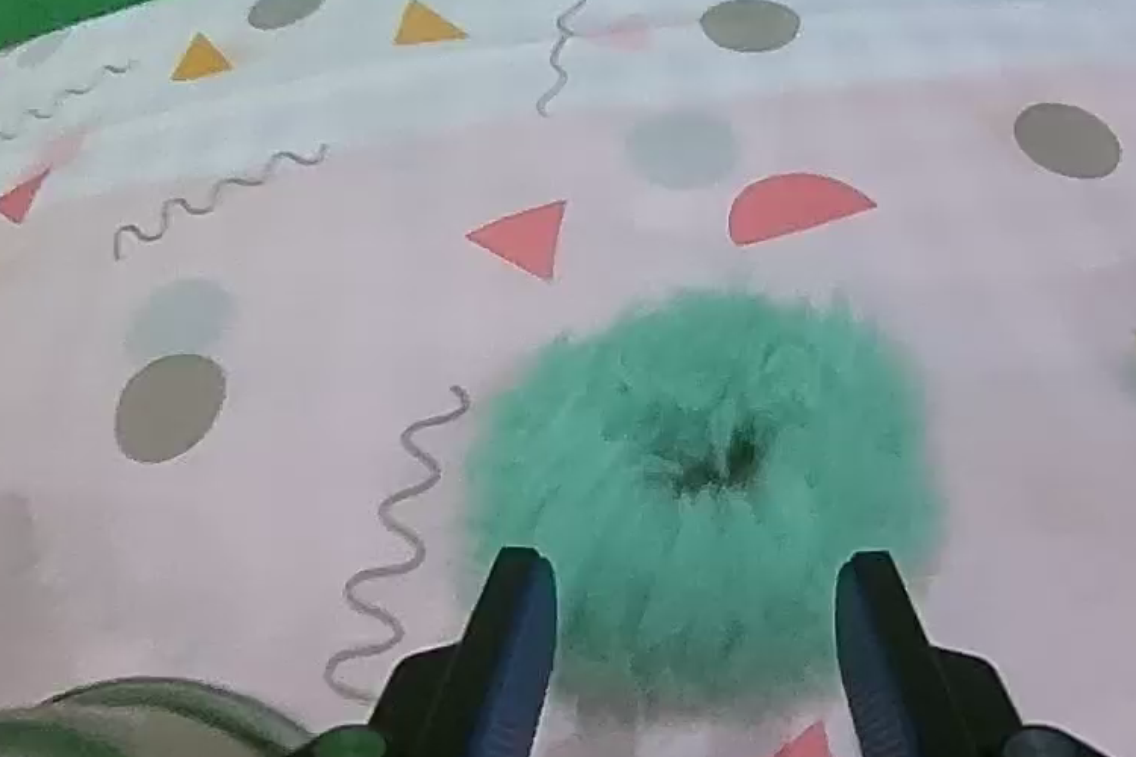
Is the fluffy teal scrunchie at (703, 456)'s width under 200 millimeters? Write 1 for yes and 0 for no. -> 1
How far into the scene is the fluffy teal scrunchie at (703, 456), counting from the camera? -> 149 millimeters
